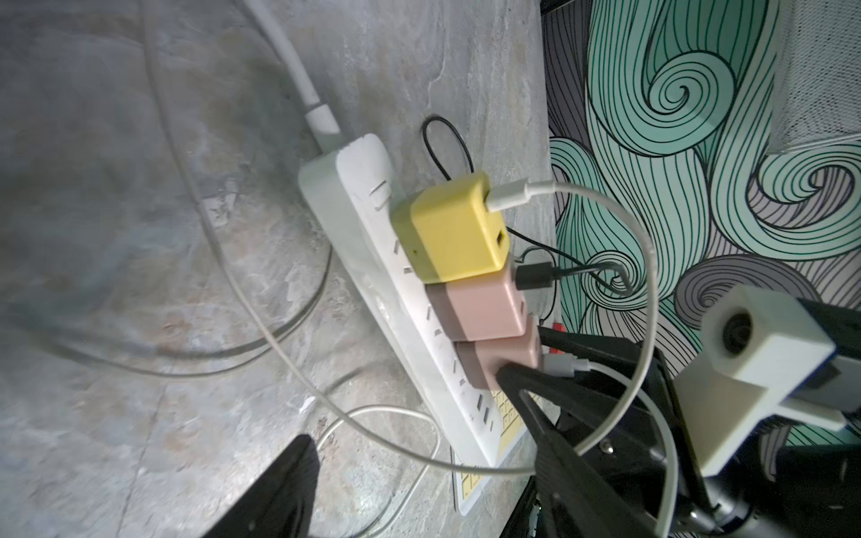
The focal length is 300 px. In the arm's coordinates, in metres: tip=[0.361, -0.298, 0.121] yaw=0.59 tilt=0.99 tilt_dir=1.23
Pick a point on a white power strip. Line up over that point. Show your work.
White power strip: at (345, 182)
Where the gripper would land: (268, 380)
Offset right in the picture ~ 0.001 m
Offset up in the picture ~ 0.090 m
Picture right, in the arm's axes = (cos(yaw), sin(yaw)) = (cos(0.59), sin(0.59)) = (0.831, 0.556)
Picture up, in the arm's axes = (-sin(yaw), cos(yaw)) = (-0.556, 0.831)
Move = offset right * picture right + offset up * picture up = 0.001 * (0.831, 0.556) + 0.090 * (-0.556, 0.831) = (-0.049, 0.075) m
New position = tip + move = (0.361, -0.298) + (-0.049, 0.075) = (0.312, -0.223) m
Distance to move = sqrt((-0.049)**2 + 0.075**2) = 0.090 m
Lined up before the move (within 0.02 m)? 0.090 >= 0.02, so no
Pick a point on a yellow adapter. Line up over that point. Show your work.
Yellow adapter: at (452, 238)
Where the gripper would land: (268, 380)
Offset right in the picture ~ 0.039 m
Offset up in the picture ~ 0.068 m
Picture right, in the arm's axes = (cos(yaw), sin(yaw)) = (cos(0.59), sin(0.59)) = (0.831, 0.556)
Picture up, in the arm's axes = (-sin(yaw), cos(yaw)) = (-0.556, 0.831)
Move = offset right * picture right + offset up * picture up = 0.039 * (0.831, 0.556) + 0.068 * (-0.556, 0.831) = (-0.005, 0.078) m
New position = tip + move = (0.361, -0.298) + (-0.005, 0.078) = (0.356, -0.220) m
Distance to move = sqrt((-0.005)**2 + 0.078**2) = 0.078 m
Lined up before the move (within 0.02 m)? 0.078 >= 0.02, so no
